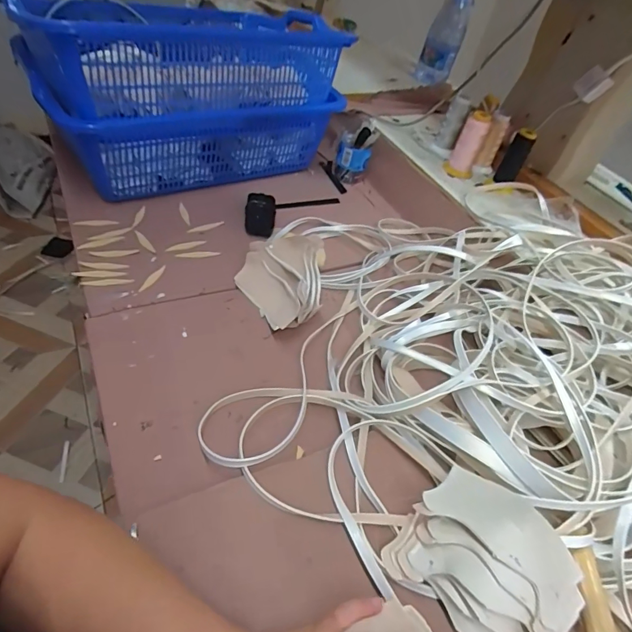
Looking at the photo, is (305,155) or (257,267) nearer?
(257,267)

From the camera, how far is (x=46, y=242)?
1.571m

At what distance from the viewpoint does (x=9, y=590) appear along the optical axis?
27.9 centimetres

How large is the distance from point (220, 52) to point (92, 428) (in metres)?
0.978

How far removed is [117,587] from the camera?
0.309 m

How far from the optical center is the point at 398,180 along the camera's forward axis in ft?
2.964

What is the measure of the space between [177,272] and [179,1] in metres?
0.670

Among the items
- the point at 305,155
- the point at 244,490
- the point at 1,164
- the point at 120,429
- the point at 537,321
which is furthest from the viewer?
the point at 1,164

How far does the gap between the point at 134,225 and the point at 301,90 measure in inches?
15.68

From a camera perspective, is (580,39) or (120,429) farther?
(580,39)

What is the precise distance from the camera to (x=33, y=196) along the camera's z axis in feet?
5.680

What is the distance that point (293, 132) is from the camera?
841 mm

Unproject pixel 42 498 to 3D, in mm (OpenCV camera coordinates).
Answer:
(-197, 131, 316)

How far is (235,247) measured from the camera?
73.4 cm

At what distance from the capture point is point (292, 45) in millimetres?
786

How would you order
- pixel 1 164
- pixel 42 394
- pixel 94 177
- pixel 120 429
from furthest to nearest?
pixel 1 164, pixel 42 394, pixel 94 177, pixel 120 429

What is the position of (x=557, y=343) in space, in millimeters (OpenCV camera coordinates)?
(319, 35, 576)

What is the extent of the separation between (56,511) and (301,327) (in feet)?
1.229

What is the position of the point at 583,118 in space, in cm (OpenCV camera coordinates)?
(49.9, -36.9, 80.3)

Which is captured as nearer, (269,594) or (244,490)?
(269,594)

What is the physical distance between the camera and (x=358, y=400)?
20.40 inches

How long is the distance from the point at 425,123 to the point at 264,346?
674 mm

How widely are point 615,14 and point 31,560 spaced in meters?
1.065
